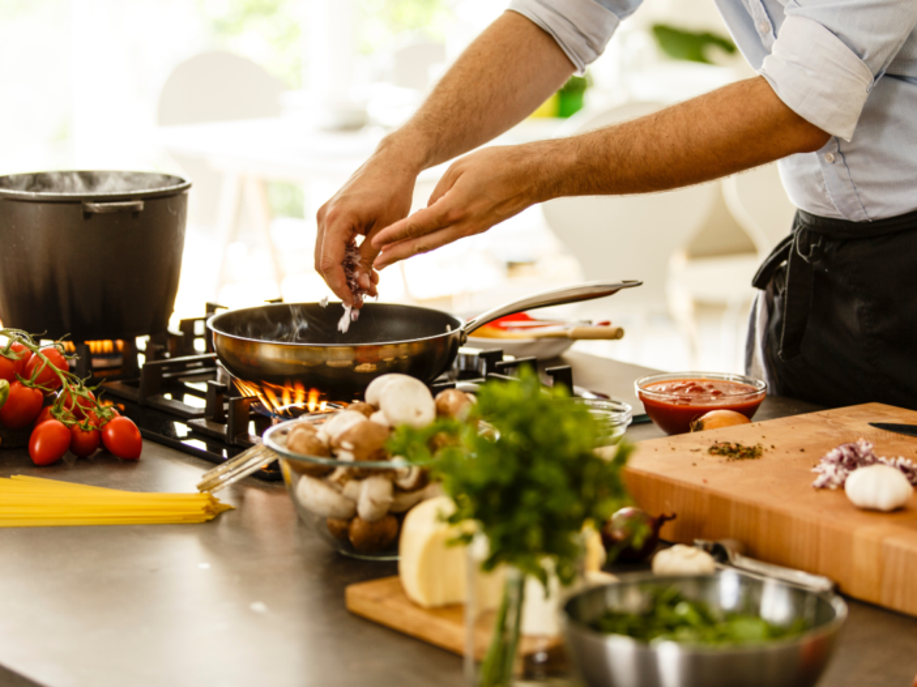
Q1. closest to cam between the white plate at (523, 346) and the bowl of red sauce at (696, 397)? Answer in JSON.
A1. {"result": "bowl of red sauce"}

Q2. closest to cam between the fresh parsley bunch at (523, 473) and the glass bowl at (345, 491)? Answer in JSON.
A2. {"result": "fresh parsley bunch"}

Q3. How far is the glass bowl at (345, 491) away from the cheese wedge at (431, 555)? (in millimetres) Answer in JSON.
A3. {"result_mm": 124}

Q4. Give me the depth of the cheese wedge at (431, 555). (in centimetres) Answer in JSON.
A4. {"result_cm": 134.2}

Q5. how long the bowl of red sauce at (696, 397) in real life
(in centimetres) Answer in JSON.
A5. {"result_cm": 13.9}

